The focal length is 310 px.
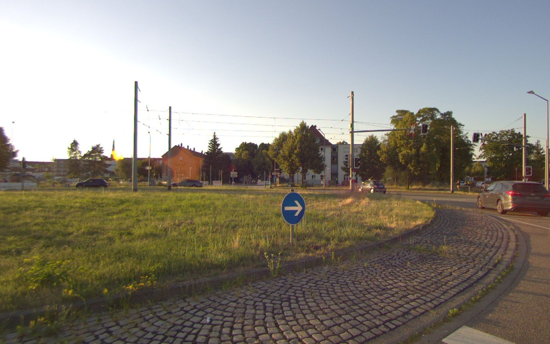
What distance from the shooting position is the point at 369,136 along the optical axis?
61829 mm

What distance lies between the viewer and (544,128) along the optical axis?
3141cm

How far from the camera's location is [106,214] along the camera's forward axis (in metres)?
8.88

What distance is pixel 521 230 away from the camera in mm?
8455

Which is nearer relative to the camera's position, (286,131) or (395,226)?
(395,226)

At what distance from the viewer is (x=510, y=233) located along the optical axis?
784cm

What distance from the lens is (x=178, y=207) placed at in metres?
10.3

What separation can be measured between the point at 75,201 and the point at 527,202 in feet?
57.9

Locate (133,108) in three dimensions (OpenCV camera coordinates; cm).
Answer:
(-1117, -483, 2474)

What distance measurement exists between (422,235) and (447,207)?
802cm

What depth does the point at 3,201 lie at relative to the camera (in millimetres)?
11593

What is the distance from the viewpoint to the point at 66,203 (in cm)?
1096

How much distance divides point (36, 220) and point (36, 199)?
5.94 meters

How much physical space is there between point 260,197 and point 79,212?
767 centimetres

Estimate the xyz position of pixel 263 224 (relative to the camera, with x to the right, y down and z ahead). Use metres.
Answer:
(-0.28, 1.22, 7.54)

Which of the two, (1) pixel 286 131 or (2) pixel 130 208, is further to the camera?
(1) pixel 286 131

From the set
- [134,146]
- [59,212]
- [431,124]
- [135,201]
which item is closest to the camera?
[59,212]

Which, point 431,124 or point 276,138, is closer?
point 431,124

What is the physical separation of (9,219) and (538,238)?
42.9 ft

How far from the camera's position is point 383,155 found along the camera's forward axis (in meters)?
48.3

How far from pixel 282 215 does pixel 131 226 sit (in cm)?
353

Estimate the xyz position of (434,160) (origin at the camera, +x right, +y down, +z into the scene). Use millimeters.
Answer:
(25480, -1821, 49387)

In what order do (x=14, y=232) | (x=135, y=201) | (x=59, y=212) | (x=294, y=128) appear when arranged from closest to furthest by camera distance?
(x=14, y=232), (x=59, y=212), (x=135, y=201), (x=294, y=128)
